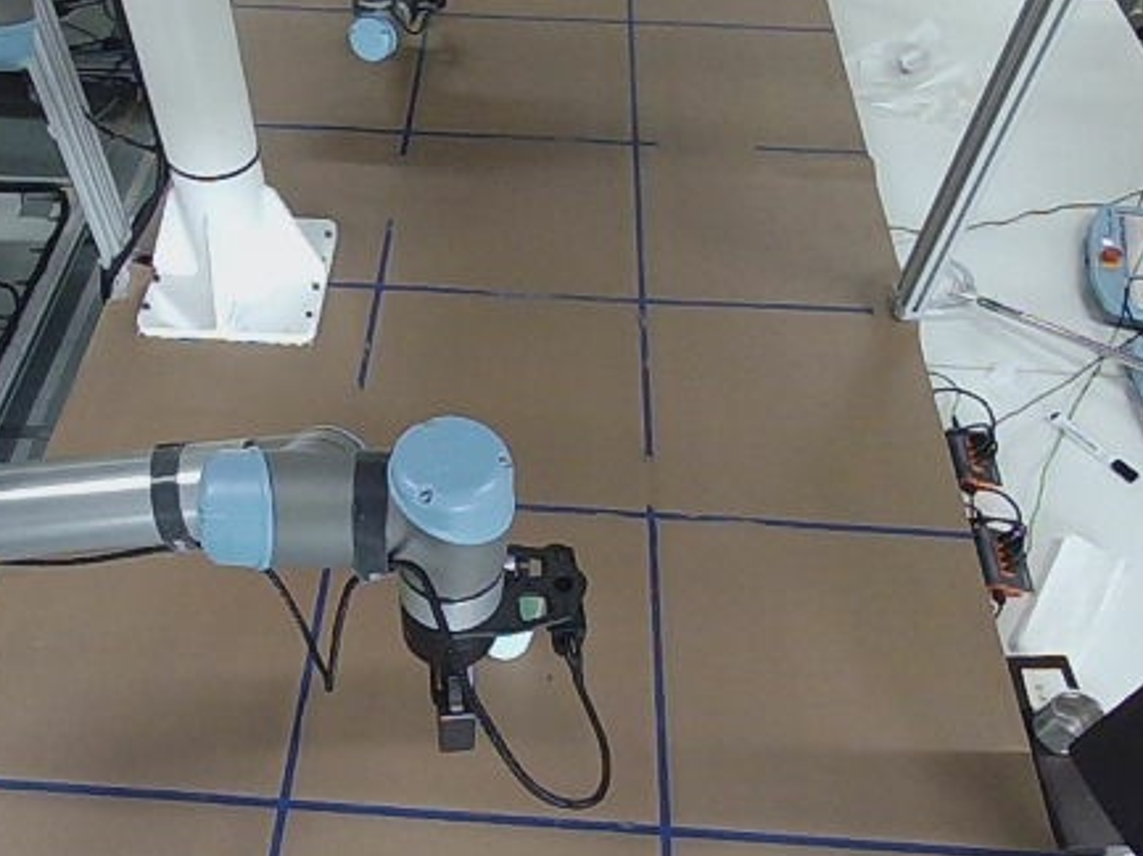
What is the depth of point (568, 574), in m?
0.721
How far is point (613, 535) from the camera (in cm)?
122.4
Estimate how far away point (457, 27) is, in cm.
193.0
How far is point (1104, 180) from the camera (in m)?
1.811
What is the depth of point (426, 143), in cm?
169.9
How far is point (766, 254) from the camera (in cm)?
153.1
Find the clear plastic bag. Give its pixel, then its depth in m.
(906, 75), 1.962 m
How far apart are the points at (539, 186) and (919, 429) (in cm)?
73.0
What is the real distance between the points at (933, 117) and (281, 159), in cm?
126.8
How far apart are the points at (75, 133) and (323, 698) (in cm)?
80.8
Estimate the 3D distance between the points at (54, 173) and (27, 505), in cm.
79.1
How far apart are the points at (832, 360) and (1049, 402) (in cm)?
37.8
